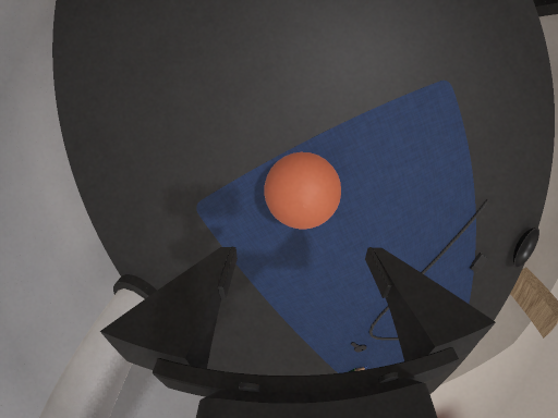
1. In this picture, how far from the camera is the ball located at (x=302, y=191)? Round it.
13 centimeters.
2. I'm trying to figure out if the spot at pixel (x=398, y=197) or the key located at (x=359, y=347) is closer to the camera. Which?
The spot at pixel (x=398, y=197).
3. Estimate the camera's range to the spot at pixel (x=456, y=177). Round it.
17 centimeters.
